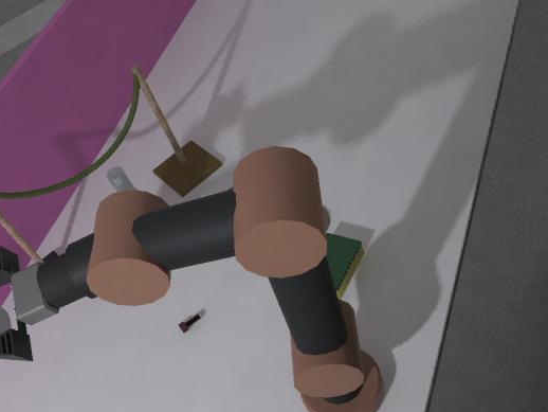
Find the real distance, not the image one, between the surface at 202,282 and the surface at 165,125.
0.33 metres
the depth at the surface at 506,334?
1.93 metres
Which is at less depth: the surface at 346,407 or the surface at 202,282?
The surface at 346,407
